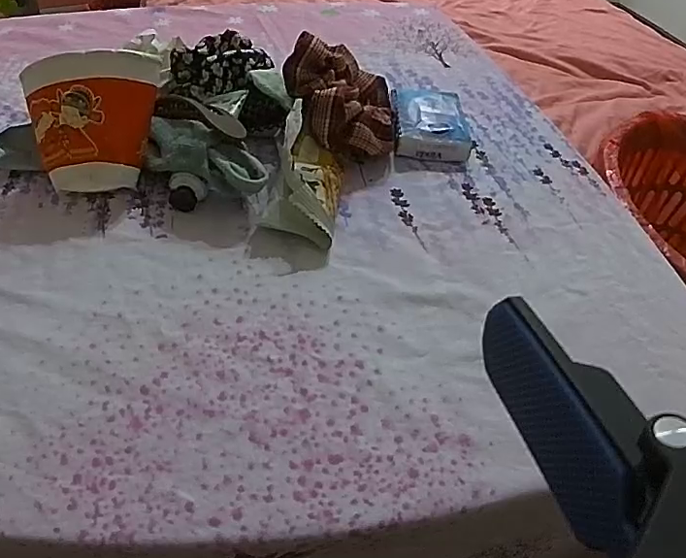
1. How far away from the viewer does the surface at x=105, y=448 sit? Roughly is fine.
About 23 centimetres.
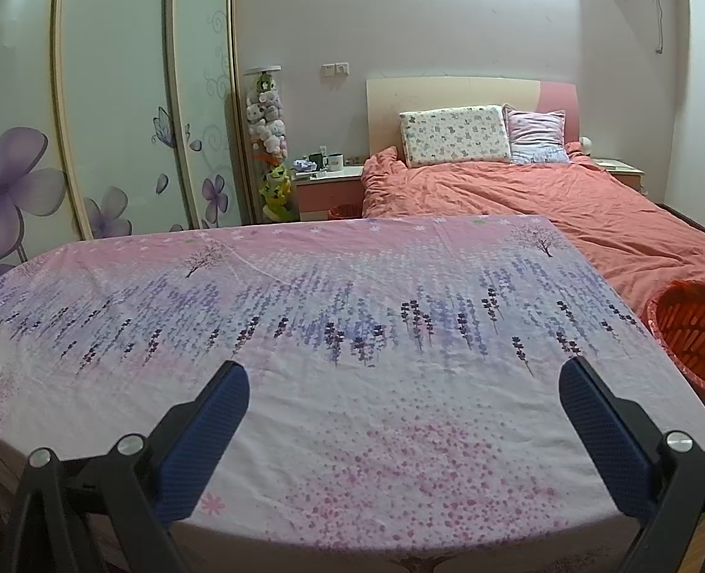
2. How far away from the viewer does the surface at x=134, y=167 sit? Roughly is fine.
About 129 centimetres.
